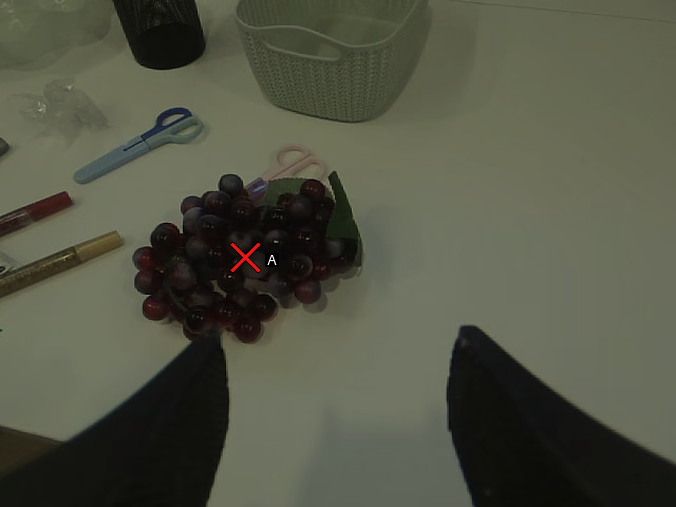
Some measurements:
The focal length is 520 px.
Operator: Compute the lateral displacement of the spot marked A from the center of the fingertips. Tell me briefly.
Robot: From here, 5.5 centimetres left.
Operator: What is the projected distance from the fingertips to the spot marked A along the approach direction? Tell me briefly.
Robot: Approximately 20.7 centimetres.
